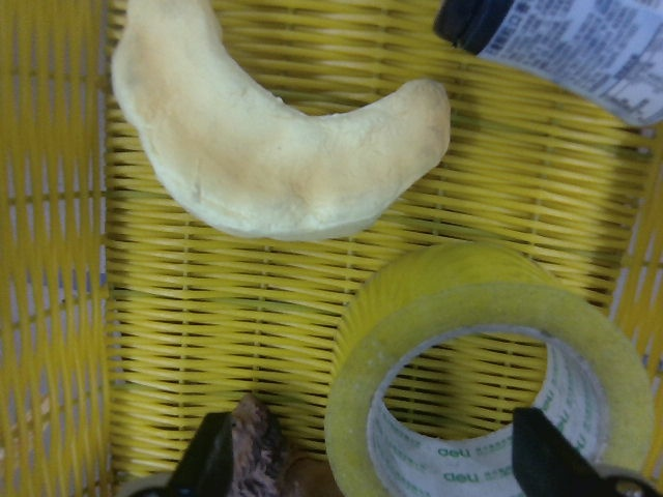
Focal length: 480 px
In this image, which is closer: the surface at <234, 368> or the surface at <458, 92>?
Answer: the surface at <458, 92>
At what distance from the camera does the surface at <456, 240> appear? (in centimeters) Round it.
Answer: approx. 19 cm
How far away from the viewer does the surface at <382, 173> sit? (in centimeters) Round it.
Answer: approx. 15 cm
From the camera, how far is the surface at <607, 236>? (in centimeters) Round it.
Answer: approx. 19 cm
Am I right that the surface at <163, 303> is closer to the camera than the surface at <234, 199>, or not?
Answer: nope
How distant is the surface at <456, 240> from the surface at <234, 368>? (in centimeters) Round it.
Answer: approx. 11 cm
